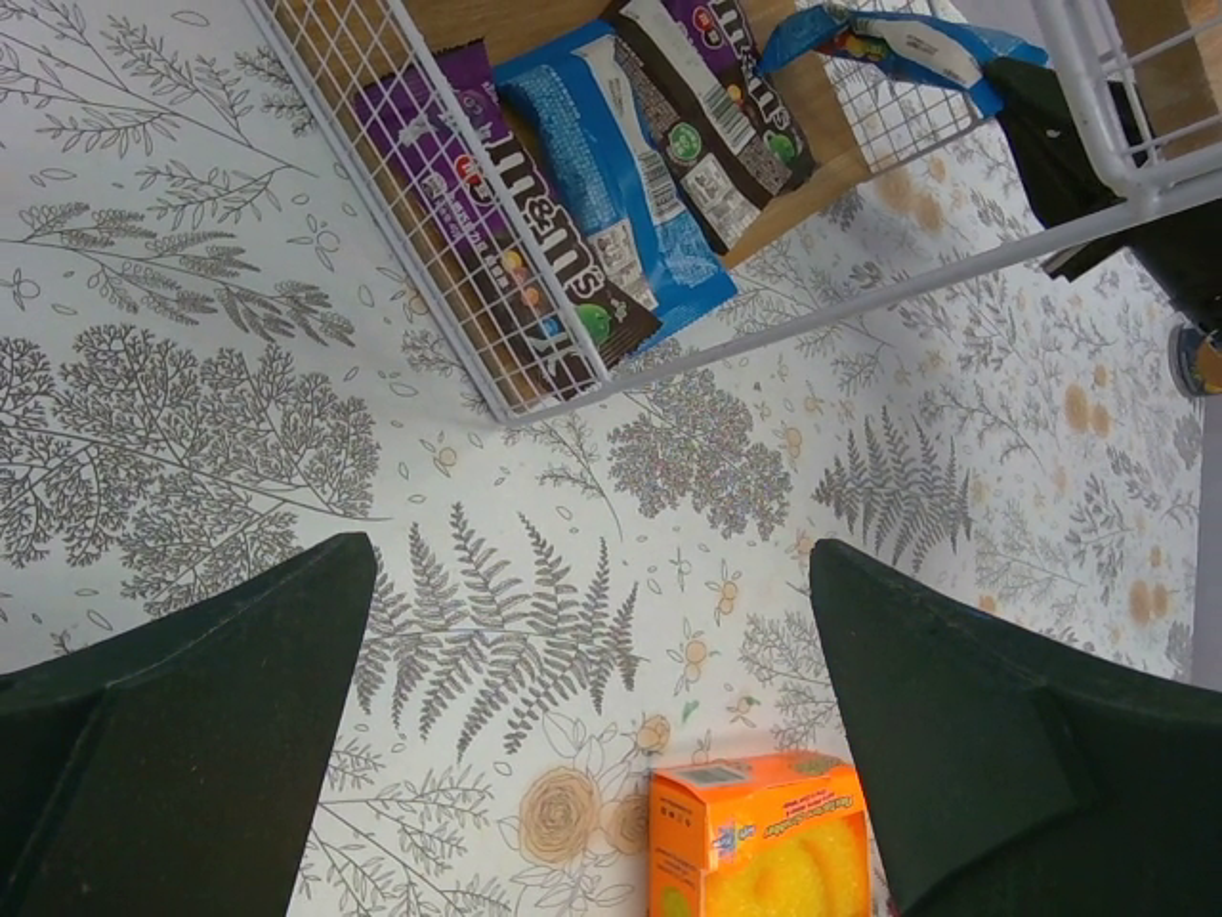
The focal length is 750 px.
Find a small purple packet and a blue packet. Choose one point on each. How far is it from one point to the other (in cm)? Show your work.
Small purple packet: at (413, 132), depth ≈ 27.1 cm
Blue packet: at (569, 86), depth ≈ 30.6 cm
Difference in the image plane ≈ 6.6 cm
Depth difference = 30.6 - 27.1 = 3.5 cm
Straight-line distance = √(difference in the image plane² + depth difference²) = √(6.6² + 3.5²) = 7.5 cm
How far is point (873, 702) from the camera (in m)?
0.116
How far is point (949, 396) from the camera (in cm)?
50.1
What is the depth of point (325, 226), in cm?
28.5
